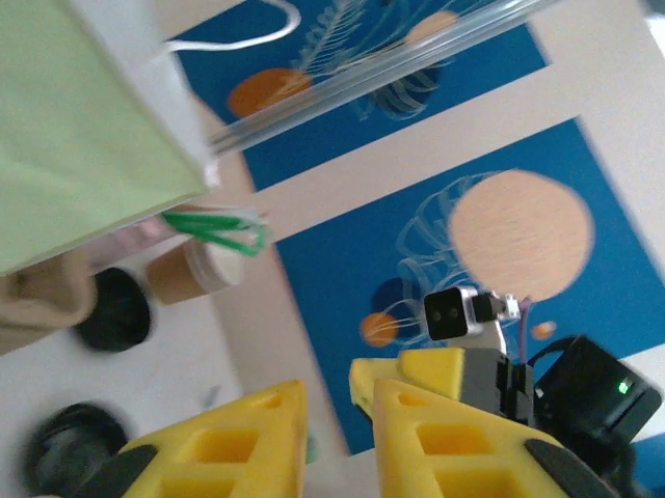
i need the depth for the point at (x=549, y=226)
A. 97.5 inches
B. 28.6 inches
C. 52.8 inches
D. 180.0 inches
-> B. 28.6 inches
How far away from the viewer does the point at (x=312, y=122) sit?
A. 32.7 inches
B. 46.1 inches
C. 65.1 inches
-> A. 32.7 inches
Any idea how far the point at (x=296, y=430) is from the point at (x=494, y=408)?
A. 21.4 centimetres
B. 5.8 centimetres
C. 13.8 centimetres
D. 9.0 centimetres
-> A. 21.4 centimetres
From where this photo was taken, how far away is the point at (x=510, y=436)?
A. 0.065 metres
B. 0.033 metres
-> A. 0.065 metres
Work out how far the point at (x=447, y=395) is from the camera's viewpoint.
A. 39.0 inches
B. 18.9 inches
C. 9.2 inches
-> C. 9.2 inches
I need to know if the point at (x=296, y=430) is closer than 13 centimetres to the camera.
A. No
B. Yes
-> B. Yes
